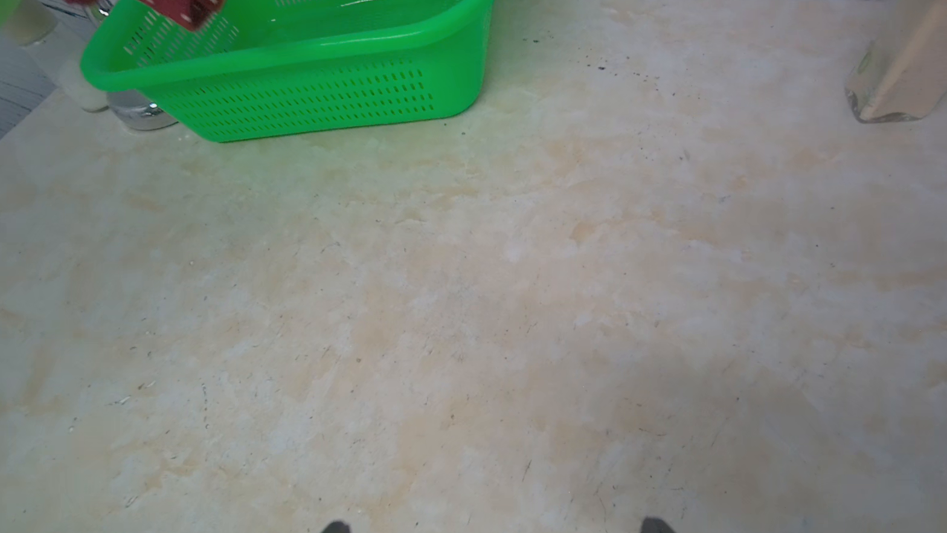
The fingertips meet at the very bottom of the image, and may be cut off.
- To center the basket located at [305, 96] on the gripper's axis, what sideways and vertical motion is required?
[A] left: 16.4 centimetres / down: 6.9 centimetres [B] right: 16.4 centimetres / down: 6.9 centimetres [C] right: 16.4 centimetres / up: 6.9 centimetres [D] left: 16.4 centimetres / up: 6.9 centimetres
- [D]
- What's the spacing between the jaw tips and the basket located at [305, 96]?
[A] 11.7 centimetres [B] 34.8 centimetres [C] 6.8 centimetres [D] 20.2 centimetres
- [B]
